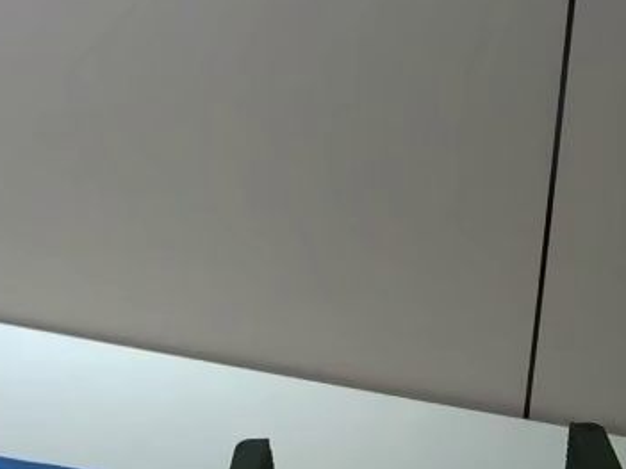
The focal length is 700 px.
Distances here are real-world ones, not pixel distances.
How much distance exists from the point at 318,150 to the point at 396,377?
20.2 cm

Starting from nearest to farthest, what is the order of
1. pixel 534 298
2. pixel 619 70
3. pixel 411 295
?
1. pixel 619 70
2. pixel 534 298
3. pixel 411 295

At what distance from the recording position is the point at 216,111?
57.5cm

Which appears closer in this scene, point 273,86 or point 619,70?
point 619,70

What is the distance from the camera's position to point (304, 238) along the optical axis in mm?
582

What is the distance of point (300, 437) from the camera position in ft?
1.765

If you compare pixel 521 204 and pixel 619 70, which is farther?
pixel 521 204

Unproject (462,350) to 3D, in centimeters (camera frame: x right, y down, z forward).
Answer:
(12.2, 9.5, 56.0)

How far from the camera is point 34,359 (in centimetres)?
66.0

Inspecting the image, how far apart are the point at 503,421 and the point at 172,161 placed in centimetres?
34.8

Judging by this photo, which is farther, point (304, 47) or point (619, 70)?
point (304, 47)

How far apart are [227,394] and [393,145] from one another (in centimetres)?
25.1

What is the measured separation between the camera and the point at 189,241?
627mm

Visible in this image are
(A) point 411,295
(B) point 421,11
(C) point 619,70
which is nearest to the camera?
(C) point 619,70

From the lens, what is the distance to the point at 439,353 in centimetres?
56.9

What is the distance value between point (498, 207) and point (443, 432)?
7.13 inches

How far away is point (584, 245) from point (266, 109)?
0.262 m

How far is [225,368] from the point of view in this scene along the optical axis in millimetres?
638

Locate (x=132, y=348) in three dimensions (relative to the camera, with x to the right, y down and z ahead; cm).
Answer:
(-16.7, 10.8, 67.6)

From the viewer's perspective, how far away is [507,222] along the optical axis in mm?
510

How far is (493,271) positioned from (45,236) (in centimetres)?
41.7

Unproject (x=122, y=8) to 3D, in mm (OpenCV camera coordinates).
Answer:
(-146, -175, 576)

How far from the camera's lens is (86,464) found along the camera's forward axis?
1.698ft
